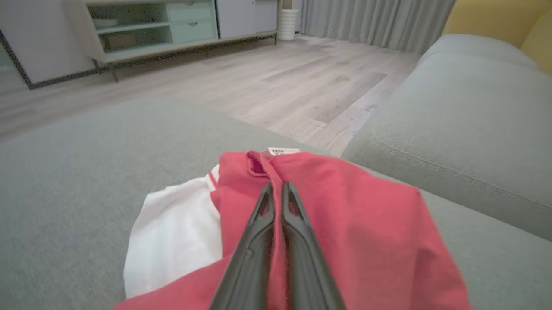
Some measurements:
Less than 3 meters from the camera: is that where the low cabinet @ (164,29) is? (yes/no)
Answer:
Yes
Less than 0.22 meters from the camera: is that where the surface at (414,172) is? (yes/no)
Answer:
No
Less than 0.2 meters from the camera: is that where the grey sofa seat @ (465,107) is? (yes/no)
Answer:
No
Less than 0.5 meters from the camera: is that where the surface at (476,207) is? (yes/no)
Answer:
Yes
